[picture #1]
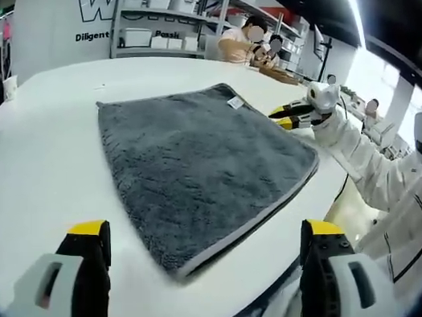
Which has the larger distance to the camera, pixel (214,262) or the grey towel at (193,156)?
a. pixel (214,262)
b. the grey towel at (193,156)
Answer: b. the grey towel at (193,156)
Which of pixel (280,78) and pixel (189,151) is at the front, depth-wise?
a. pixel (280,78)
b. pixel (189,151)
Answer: b. pixel (189,151)
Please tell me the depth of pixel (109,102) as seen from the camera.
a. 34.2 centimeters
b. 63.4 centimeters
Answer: a. 34.2 centimeters
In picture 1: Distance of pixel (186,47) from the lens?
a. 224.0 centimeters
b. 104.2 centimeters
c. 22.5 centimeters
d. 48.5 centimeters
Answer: a. 224.0 centimeters
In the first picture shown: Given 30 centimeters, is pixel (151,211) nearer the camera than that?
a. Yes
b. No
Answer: a. Yes
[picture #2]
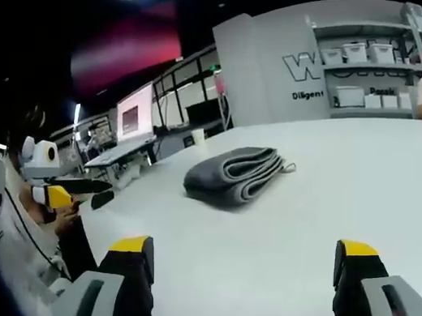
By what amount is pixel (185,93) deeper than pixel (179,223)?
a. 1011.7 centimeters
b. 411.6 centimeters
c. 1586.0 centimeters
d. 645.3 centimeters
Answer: b. 411.6 centimeters
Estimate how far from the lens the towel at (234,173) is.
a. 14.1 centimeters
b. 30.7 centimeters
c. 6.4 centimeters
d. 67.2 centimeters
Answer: b. 30.7 centimeters
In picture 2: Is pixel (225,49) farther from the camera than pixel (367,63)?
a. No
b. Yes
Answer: b. Yes
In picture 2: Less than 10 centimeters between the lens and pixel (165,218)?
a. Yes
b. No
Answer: b. No
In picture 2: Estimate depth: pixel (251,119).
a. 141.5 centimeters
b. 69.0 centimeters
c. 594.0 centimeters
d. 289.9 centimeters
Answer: d. 289.9 centimeters
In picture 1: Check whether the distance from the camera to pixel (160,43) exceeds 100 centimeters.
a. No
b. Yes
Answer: b. Yes
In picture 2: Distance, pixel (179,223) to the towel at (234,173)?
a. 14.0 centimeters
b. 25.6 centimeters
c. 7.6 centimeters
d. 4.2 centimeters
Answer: a. 14.0 centimeters
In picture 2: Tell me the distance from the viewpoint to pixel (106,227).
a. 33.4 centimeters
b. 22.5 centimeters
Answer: a. 33.4 centimeters
